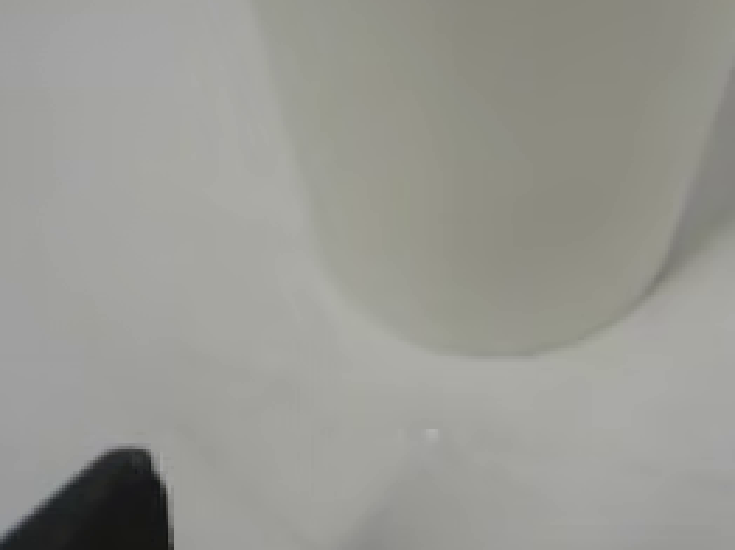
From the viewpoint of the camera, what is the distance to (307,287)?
0.197 meters

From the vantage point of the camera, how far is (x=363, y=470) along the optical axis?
0.178 m

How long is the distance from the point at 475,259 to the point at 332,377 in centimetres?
2.8

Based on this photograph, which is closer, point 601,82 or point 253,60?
point 601,82

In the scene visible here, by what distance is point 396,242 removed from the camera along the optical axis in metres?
0.175

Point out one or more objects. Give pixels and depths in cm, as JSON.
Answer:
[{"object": "cup", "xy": [511, 85], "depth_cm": 14.4}]

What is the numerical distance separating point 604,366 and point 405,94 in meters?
0.057

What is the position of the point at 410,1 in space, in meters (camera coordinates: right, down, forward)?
(0.004, -0.027, 0.134)

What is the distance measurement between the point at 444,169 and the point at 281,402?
4.4 cm

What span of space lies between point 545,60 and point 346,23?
0.068 ft

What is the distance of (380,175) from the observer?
0.163m

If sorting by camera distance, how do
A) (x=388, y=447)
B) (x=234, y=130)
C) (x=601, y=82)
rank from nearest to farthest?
1. (x=601, y=82)
2. (x=388, y=447)
3. (x=234, y=130)

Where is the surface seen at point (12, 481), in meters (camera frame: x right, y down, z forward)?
(-0.044, 0.026, 0.180)

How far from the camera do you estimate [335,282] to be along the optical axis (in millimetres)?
198

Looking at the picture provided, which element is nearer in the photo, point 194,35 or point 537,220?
point 537,220

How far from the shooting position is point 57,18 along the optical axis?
0.235 m

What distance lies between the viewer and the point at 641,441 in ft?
0.582

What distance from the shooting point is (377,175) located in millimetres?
163
